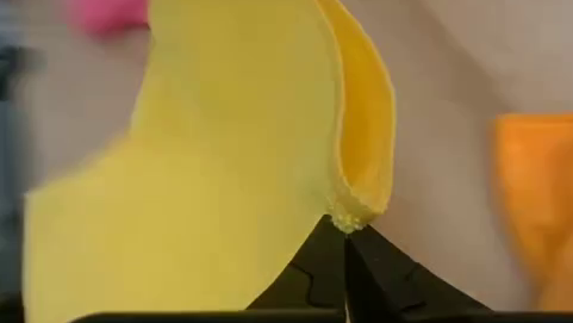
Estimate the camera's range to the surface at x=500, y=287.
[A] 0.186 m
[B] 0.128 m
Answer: A
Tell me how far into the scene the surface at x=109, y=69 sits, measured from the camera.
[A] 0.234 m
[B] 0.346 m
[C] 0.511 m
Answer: B
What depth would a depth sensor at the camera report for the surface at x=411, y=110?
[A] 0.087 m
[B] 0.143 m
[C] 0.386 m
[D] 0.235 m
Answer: D
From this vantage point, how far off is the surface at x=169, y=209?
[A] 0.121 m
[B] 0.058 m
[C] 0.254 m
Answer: C
